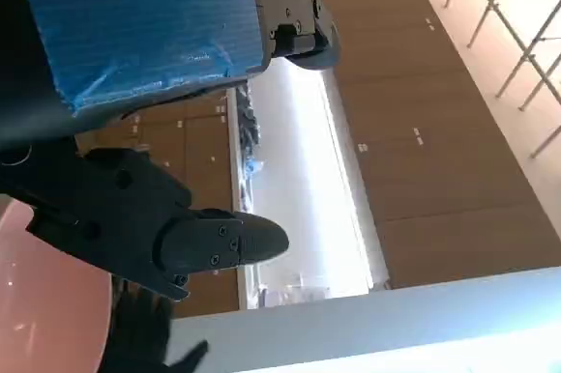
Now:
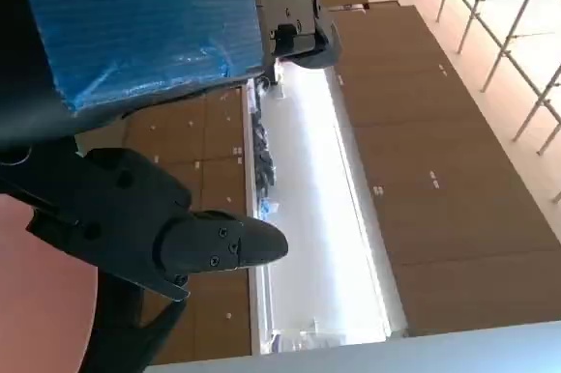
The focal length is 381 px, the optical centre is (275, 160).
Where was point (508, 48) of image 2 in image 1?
[496, 1]
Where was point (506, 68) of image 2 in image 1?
[493, 22]
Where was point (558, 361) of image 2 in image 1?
[529, 308]
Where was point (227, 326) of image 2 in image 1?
[215, 283]
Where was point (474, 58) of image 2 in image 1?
[462, 11]
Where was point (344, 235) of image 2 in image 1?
[329, 192]
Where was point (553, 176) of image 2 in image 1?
[534, 131]
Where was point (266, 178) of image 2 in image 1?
[250, 136]
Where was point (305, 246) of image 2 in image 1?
[290, 204]
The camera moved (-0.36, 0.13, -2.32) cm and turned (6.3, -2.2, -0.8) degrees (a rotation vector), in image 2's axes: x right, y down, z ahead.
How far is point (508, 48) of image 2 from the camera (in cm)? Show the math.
Same point in image 1: (496, 1)
Lens distortion: small
With the camera's turn undone = (496, 1) rotated by (-6.3, 2.2, 0.8) degrees = (509, 48)
Disparity in x = 509 - 508 = 1 px, too small to triangulate
Depth: about 314.4 cm
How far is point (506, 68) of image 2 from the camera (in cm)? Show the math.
Same point in image 1: (493, 22)
Lens distortion: small
With the camera's turn undone = (493, 22) rotated by (-6.3, 2.2, 0.8) degrees = (507, 68)
Disparity in x = 507 - 506 = 1 px, too small to triangulate
Depth: about 312.9 cm
